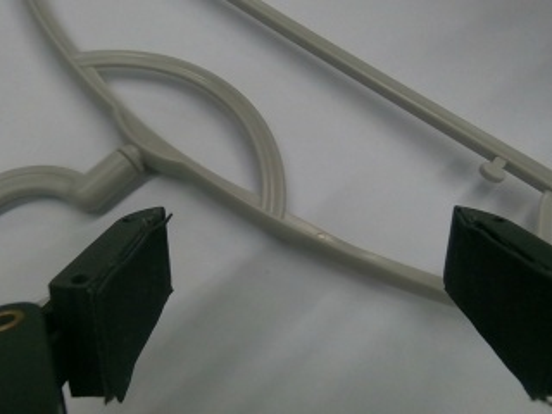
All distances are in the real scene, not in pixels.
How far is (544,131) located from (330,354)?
0.162 metres

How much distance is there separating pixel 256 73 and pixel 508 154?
0.415 feet

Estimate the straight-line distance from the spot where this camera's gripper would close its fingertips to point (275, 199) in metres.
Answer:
0.042

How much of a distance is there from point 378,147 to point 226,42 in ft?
0.318

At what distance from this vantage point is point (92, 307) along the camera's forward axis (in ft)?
0.202

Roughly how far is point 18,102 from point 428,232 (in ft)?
0.613

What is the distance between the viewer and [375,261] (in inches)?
5.66

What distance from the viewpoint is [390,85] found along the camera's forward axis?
189 mm

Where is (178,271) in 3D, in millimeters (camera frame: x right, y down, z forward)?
(-36, 24, 136)

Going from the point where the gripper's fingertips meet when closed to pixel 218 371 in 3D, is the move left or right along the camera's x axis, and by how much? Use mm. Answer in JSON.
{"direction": "left", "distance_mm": 27}

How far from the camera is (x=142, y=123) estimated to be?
0.534ft

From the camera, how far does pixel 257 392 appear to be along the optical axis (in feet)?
0.394

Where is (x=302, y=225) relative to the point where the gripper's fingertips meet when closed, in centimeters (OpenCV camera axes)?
(0.3, 0.0, 3.6)

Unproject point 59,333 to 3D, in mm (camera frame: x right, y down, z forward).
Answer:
(-37, 22, 62)

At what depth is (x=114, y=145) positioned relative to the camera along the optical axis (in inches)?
6.24

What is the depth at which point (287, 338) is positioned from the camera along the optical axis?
12.9 cm

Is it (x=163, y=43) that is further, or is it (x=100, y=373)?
(x=163, y=43)

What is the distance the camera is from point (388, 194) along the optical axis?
163 millimetres

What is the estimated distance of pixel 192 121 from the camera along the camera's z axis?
169mm

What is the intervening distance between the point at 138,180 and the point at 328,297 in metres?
0.088

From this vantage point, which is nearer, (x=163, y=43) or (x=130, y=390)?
(x=130, y=390)

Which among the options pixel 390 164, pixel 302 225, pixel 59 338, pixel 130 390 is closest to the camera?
pixel 59 338

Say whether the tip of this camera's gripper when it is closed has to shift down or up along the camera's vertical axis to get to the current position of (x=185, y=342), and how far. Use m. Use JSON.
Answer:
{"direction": "down", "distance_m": 0.038}

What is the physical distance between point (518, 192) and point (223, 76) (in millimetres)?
149

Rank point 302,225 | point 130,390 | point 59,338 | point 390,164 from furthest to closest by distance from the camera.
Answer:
point 390,164 → point 302,225 → point 130,390 → point 59,338

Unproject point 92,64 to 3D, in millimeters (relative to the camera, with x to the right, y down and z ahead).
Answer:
(-88, -68, 176)
